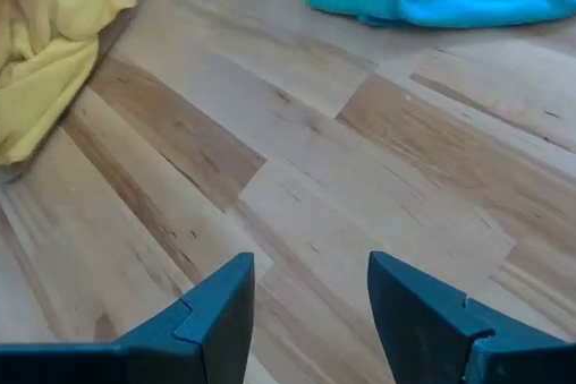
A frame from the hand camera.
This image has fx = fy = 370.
How far away from the viewer does the yellow towel near (x=6, y=51) sit? Measure in inches. Reply in plain English. -> The depth of the yellow towel near (x=6, y=51) is 10.4 inches.
How far away from the viewer does the teal-blue microfiber towel near (x=494, y=17) sit? Measure in inches. Reply in plain English. -> The depth of the teal-blue microfiber towel near (x=494, y=17) is 7.9 inches.
to point at the yellow towel near (x=6, y=51) how must the gripper move in left right and up down
Measure in inches. Reply in plain English. -> The sideways and vertical offset from the gripper's axis to the yellow towel near (x=6, y=51) is 8.4 inches to the left and 2.6 inches up.
